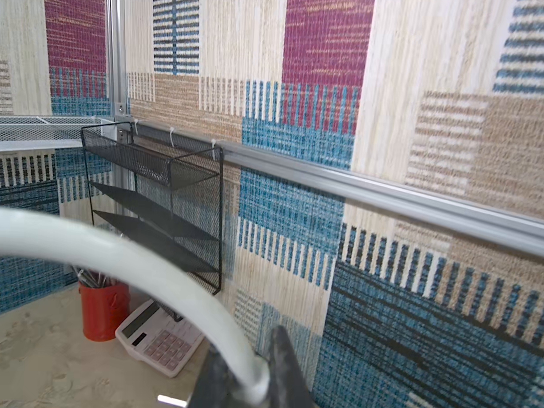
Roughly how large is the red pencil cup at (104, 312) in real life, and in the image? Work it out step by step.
True size ≈ 11.1 cm
Opposite edges: (104, 287), (105, 340)
Apparent size = √((105 - 104)² + (340 - 287)²) = 53 px
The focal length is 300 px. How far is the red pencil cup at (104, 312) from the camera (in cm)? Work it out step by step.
Distance from the camera = focal length × true size / apparent size = 300 × 11.1 / 53 = 62.8 cm
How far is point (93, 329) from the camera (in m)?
0.60
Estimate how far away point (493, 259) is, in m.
0.36
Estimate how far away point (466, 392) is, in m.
0.40
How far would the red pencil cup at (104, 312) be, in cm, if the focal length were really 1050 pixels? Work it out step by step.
Distance from the camera = focal length × true size / apparent size = 1050 × 11.1 / 53 = 219.9 cm
